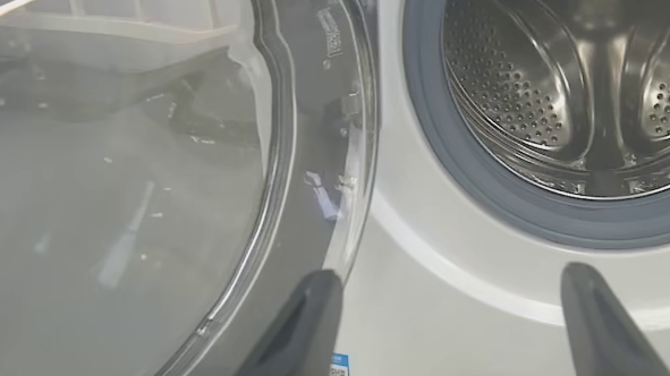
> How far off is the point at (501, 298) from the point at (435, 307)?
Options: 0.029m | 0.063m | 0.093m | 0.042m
0.063m
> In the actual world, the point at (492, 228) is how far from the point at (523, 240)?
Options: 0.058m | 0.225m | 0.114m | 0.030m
0.030m
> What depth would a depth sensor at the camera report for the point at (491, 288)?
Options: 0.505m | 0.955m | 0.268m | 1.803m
0.505m
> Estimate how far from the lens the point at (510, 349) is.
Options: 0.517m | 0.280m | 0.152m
0.517m
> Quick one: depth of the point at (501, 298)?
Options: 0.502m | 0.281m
0.502m
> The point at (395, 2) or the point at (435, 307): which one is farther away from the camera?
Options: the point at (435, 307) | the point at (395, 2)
the point at (435, 307)
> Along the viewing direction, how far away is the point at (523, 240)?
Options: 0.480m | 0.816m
0.480m
